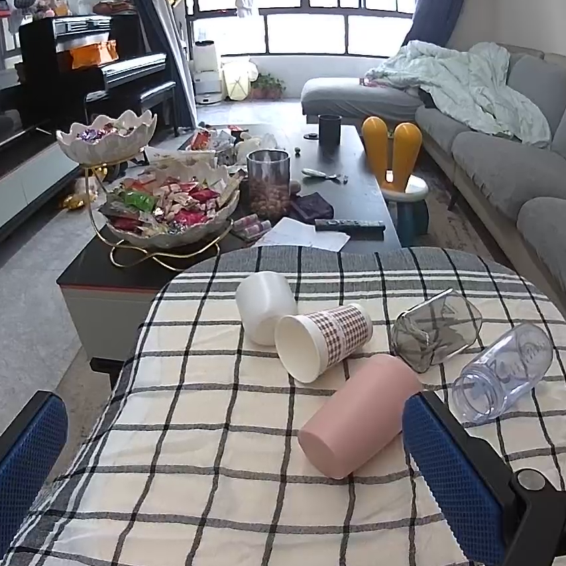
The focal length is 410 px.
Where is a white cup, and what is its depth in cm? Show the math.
Pixel: (265, 301)
Edge pixels: (240, 318), (294, 299)
Apparent size = √((294 - 240)² + (318 - 299)²) = 57 px
True size ≈ 6.4 cm
Distance = focal length × true size / apparent size = 410 × 6.4 / 57 = 46.0 cm
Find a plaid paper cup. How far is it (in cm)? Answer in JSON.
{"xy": [323, 337], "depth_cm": 38.8}
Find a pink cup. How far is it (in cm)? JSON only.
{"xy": [356, 416], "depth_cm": 31.0}
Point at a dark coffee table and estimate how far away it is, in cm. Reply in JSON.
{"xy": [346, 187], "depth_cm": 106.2}
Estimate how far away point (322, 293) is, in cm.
53.9
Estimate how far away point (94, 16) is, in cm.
230.4
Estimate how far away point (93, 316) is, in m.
0.798
